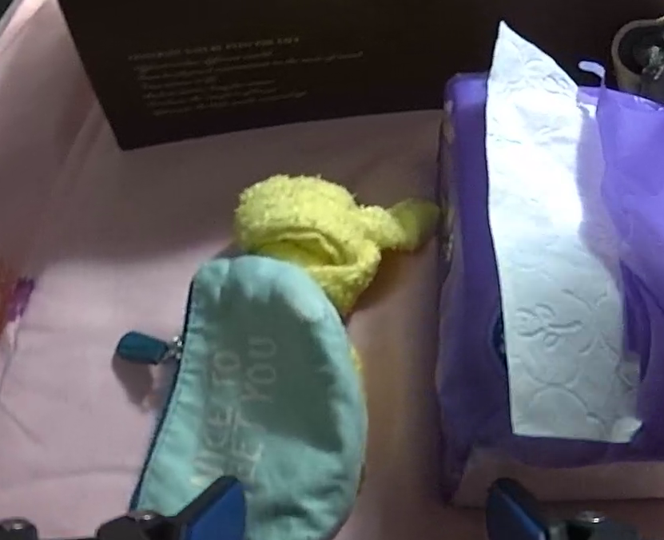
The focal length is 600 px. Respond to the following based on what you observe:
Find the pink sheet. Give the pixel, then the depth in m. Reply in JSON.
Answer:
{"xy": [37, 405], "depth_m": 0.226}

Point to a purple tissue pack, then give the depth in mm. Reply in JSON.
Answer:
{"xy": [589, 292], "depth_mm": 155}

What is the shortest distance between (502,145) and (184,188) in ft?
0.526

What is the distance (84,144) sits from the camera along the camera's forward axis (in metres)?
0.312

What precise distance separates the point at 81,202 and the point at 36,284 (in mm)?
50

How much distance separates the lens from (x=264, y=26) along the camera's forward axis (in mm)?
237

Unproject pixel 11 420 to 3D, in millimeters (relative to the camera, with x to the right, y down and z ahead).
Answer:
(-139, 60, 223)

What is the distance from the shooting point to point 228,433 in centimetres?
19.3

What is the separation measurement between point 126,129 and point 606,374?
0.821ft

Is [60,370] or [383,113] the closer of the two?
[60,370]

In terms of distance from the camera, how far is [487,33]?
0.250m

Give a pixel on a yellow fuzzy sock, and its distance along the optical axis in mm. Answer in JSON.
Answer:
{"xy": [312, 232], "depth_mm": 204}

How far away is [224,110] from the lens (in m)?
0.285

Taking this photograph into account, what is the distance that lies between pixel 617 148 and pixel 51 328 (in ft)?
0.791

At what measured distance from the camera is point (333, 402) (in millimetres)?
175

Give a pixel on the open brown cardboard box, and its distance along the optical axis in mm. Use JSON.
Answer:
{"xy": [395, 44], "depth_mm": 254}

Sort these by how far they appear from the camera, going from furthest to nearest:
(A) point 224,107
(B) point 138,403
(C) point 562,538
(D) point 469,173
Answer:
(A) point 224,107
(B) point 138,403
(D) point 469,173
(C) point 562,538

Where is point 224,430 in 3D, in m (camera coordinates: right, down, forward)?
(-0.037, 0.053, 0.194)

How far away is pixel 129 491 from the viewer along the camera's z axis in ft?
0.670

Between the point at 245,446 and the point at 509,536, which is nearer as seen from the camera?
the point at 509,536

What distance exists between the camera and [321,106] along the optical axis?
289mm

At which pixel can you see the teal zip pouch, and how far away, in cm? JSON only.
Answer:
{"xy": [260, 405], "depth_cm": 18.9}
